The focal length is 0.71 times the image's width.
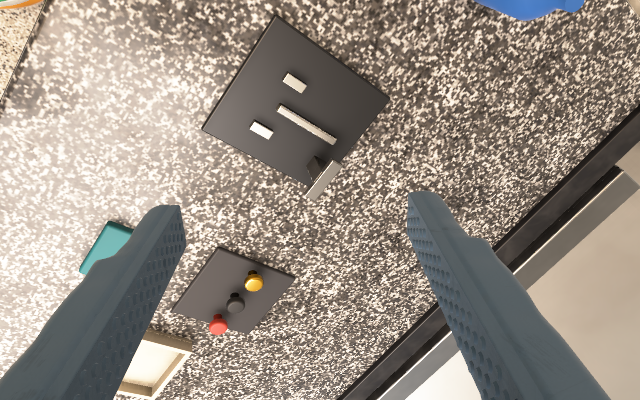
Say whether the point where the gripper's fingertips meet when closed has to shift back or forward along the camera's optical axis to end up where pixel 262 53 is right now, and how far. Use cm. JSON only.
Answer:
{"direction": "forward", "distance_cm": 34.7}

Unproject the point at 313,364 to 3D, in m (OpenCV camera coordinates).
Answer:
(-0.012, 0.308, 0.863)

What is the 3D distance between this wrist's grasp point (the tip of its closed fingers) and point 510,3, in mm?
406

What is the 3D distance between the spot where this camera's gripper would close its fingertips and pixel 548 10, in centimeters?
40.2

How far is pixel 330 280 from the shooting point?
0.750 meters

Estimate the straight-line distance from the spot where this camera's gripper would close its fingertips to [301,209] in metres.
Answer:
0.489

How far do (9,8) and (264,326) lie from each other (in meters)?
1.024

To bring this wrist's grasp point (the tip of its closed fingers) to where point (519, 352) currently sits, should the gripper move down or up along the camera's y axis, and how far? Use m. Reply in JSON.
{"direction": "down", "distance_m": 0.022}

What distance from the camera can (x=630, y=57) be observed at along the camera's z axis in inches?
25.36

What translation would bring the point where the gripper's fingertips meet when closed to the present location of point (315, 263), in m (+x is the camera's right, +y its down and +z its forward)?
(0.002, 0.093, 0.554)

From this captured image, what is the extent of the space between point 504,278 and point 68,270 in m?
0.644

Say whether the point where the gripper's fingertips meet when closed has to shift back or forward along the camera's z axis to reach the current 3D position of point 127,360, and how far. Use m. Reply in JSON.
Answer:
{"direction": "back", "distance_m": 0.055}

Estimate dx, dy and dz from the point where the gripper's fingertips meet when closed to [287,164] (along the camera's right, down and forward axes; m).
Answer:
(-0.034, -0.053, 0.433)

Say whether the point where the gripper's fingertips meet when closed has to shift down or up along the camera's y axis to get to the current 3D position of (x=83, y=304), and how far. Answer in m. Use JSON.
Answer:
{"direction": "down", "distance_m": 0.018}

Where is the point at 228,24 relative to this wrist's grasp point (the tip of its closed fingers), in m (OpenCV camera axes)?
(-0.090, -0.196, 0.329)

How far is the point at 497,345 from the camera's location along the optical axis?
9.1 centimetres

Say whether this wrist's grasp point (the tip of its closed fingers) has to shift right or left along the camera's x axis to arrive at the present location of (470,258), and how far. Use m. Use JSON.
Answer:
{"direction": "right", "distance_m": 0.048}

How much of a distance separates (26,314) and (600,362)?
1820 millimetres

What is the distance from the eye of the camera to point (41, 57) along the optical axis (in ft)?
1.550

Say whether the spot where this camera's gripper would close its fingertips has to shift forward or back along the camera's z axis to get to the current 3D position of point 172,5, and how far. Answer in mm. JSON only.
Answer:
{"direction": "forward", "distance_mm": 306}
